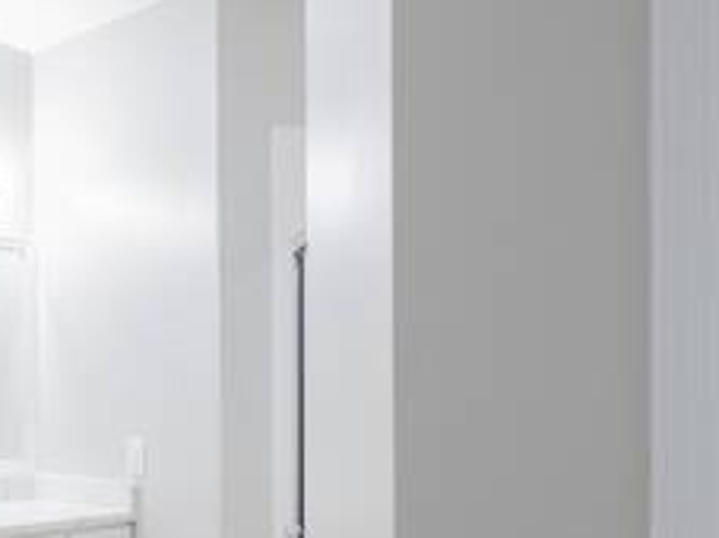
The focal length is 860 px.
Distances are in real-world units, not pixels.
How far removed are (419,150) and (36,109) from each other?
2.80m

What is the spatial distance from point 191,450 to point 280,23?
1.46 m

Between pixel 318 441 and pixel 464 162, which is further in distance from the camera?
pixel 318 441

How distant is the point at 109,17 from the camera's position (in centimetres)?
322

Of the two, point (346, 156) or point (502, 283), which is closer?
point (502, 283)

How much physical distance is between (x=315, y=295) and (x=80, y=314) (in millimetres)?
2168

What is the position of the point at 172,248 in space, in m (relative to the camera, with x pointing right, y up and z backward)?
(-0.65, 0.07, -2.97)

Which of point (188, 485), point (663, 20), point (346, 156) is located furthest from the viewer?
point (188, 485)

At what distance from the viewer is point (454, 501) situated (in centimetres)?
92

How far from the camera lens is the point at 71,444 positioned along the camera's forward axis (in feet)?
10.2

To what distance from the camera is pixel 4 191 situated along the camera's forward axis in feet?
10.7

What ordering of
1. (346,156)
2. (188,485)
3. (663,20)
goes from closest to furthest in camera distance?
(663,20) < (346,156) < (188,485)

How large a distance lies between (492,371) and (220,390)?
1991 millimetres

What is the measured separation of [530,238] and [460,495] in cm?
26

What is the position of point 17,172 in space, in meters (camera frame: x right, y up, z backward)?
(-1.36, 0.40, -3.33)

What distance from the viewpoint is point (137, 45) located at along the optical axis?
317 centimetres

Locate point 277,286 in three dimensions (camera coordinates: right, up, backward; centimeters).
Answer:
(-29, -6, -293)

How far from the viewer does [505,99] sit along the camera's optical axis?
0.96 metres

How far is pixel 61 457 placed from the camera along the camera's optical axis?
123 inches

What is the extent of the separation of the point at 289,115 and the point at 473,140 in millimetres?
2118

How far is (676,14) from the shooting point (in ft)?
2.91

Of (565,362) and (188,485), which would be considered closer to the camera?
(565,362)

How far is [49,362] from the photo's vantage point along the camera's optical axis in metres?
3.22
